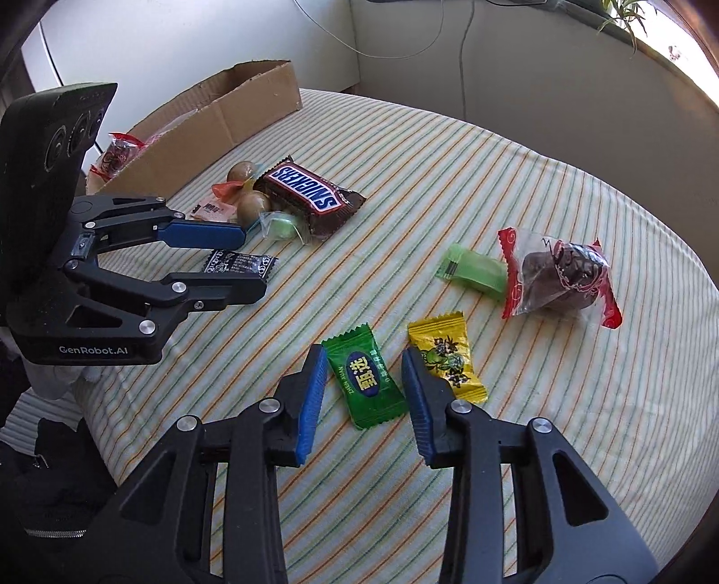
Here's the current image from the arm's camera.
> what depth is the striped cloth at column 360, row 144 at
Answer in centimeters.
Its depth is about 21.4 cm.
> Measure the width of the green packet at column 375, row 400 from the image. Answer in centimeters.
Looks like 2.1 cm.
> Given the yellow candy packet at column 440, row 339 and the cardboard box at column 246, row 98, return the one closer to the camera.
The yellow candy packet is closest.
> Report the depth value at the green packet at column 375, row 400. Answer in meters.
Estimated at 0.112 m.
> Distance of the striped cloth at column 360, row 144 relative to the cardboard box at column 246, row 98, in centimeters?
About 13.0 cm.
